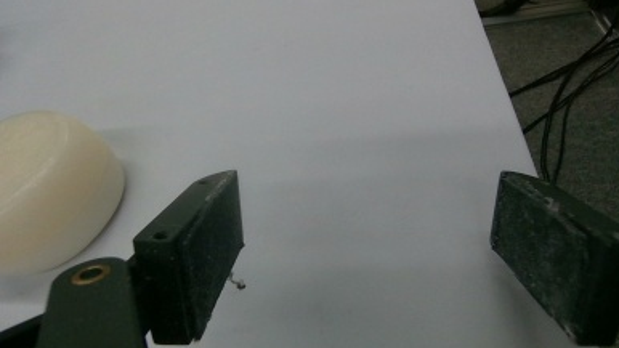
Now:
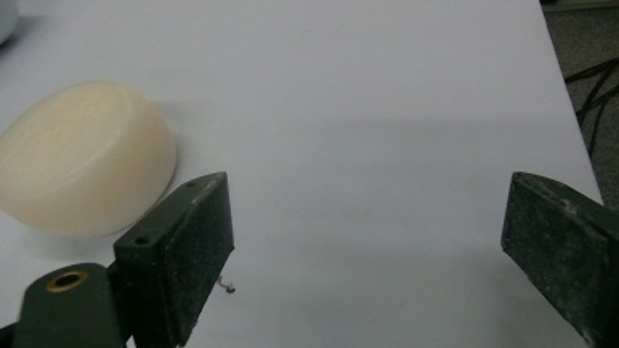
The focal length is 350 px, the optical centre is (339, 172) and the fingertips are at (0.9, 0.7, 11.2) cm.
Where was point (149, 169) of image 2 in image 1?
[91, 196]
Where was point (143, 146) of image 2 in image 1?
[82, 173]
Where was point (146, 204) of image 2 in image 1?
[89, 235]
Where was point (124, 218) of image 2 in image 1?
[65, 252]
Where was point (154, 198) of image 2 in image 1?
[97, 228]
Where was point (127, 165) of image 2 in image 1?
[64, 194]
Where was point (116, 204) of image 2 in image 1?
[54, 235]
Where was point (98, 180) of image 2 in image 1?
[31, 211]
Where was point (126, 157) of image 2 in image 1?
[62, 186]
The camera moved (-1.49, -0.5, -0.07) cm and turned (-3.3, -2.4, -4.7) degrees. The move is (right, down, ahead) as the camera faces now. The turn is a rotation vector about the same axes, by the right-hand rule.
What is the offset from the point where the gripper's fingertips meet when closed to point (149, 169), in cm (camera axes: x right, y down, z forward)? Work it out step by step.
Same point in image 1: (91, 196)
Lens distortion: small
With the camera's turn undone = (91, 196) rotated by (3.3, 2.4, 4.7) degrees = (112, 156)
Disparity in x = 112 - 149 = -37 px
Pixels from centre = 112 - 339 = -227 px
Depth = (focal length * move right - pixels from centre * move ahead) / disparity = (350 * (-1.49) - (-227) * (-0.07)) / (-37) = (-521.5 - 15.89) / (-37) = -537.39 / (-37) = 14.5 cm
Right of the camera = (x - centre x) * depth / focal length = (149 - 339) * 14.5 / 350 = -7.9 cm
Down from the camera = (y - centre y) * depth / focal length = (169 - 172) * 14.5 / 350 = -0.1 cm
Offset = (right, down, depth) - fingertips = (-7.9, -0.1, 14.5) - (0.9, 0.7, 11.2) = (-8.8, -0.8, 3.3) cm
If I closed now, would that point be between the fingertips? no
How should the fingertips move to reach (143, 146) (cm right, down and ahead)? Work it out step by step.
Same point in image 1: (82, 173)
Lens distortion: small
With the camera's turn undone = (82, 173) rotated by (3.3, 2.4, 4.7) degrees = (105, 133)
Disparity in x = 105 - 143 = -38 px
Pixels from centre = 105 - 339 = -234 px
Depth = (focal length * move right - pixels from centre * move ahead) / disparity = (350 * (-1.49) - (-234) * (-0.07)) / (-38) = (-521.5 - 16.38) / (-38) = -537.88 / (-38) = 14.2 cm
Right of the camera = (x - centre x) * depth / focal length = (143 - 339) * 14.2 / 350 = -8.0 cm
Down from the camera = (y - centre y) * depth / focal length = (146 - 172) * 14.2 / 350 = -1.1 cm
Offset = (right, down, depth) - fingertips = (-8.0, -1.1, 14.2) - (0.9, 0.7, 11.2) = (-8.9, -1.8, 3.0) cm
If I closed now, would that point be between the fingertips? no
